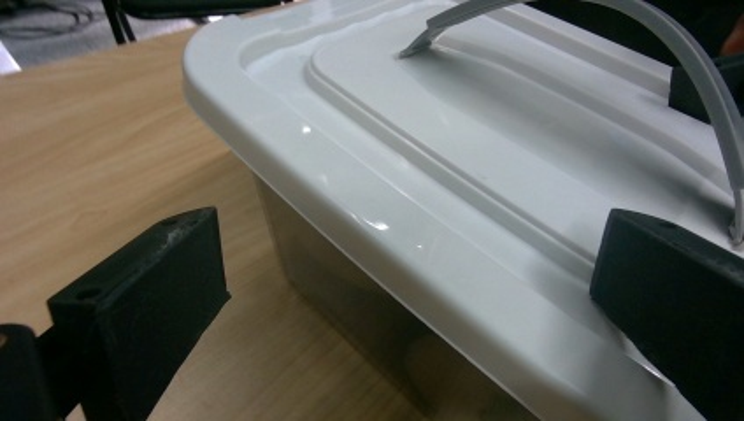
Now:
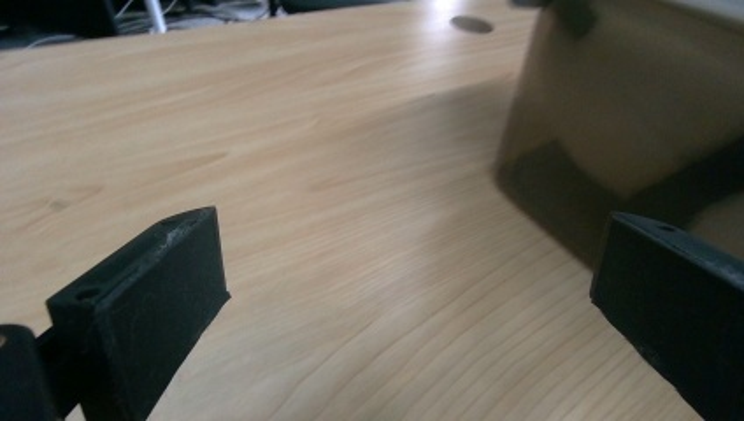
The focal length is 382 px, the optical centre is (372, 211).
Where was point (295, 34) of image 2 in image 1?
[70, 87]
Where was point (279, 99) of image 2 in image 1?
[30, 191]
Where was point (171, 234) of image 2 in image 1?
on the gripper
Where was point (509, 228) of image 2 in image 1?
[291, 325]
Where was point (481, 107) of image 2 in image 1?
hidden
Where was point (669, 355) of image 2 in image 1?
on the gripper
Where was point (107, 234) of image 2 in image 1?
out of view
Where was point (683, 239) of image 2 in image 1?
on the gripper
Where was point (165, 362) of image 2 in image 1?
on the gripper
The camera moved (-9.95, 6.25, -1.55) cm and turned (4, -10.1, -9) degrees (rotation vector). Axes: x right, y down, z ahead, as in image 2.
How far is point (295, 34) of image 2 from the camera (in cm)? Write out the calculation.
Match in image 1: (70, 87)
Lens distortion: small
Corrected for the turn = (70, 87) rotated by (-4, 10.1, 9) degrees = (189, 92)
Disparity in x = 189 − 295 = -106 px
Pixels from centre = 189 − 372 = -183 px
Depth = (focal length × move right − pixels from centre × move ahead) ÷ disparity = (382 × (-9.95) − (-183) × (-1.55)) ÷ (-106) = (-3800.9 − 283.65) ÷ (-106) = -4084.55 ÷ (-106) = 38.5 cm
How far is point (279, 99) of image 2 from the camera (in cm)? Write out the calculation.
Match in image 1: (30, 191)
Lens distortion: small
Corrected for the turn = (30, 191) rotated by (-4, 10.1, 9) degrees = (141, 177)
Disparity in x = 141 − 279 = -138 px
Pixels from centre = 141 − 372 = -231 px
Depth = (focal length × move right − pixels from centre × move ahead) ÷ disparity = (382 × (-9.95) − (-231) × (-1.55)) ÷ (-138) = (-3800.9 − 358.05) ÷ (-138) = -4158.95 ÷ (-138) = 30.1 cm
